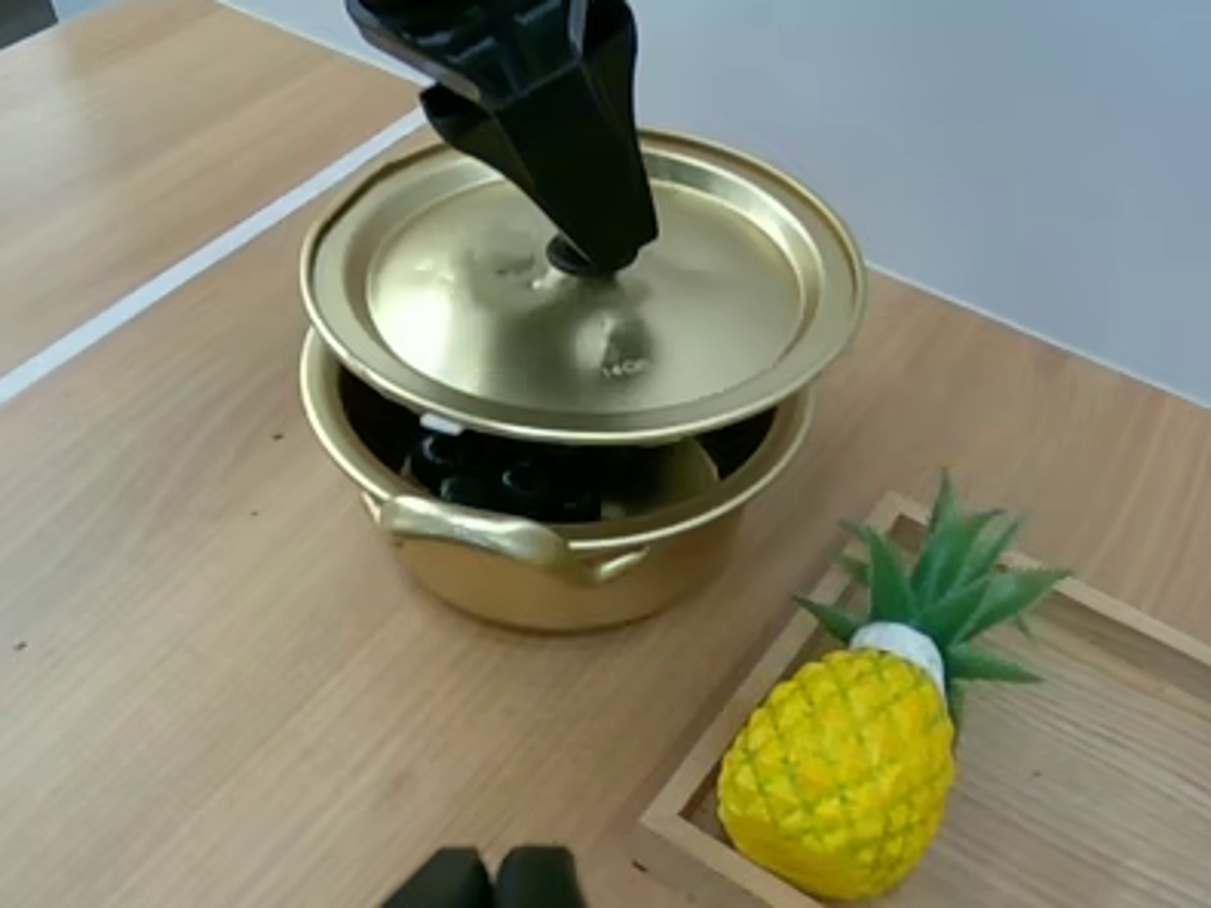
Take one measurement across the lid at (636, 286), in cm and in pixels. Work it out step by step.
Actual size: about 16.9 cm
Edge pixels: (305, 286), (863, 286)
Size in pixels = 863 - 305 = 558 px
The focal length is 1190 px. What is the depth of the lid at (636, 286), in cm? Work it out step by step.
Depth = focal length * actual size / size in pixels = 1190 * 16.9 / 558 = 36.0 cm
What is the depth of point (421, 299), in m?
0.35
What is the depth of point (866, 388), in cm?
49.1
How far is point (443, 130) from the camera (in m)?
0.31
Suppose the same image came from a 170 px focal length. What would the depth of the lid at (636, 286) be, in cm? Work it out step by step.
Depth = focal length * actual size / size in pixels = 170 * 16.9 / 558 = 5.1 cm
